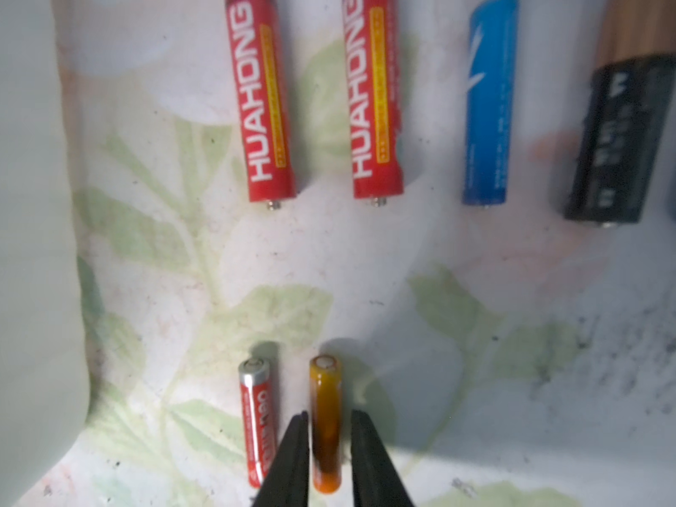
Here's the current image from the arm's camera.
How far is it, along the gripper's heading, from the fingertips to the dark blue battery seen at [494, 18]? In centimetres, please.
1.6 cm
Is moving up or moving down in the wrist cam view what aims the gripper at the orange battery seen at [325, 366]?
up
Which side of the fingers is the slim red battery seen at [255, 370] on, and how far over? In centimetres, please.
left by 2.1 cm
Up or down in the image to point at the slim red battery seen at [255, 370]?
up
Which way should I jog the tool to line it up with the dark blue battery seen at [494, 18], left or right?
right
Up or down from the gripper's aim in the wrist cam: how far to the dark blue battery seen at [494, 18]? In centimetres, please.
up by 10.4 cm
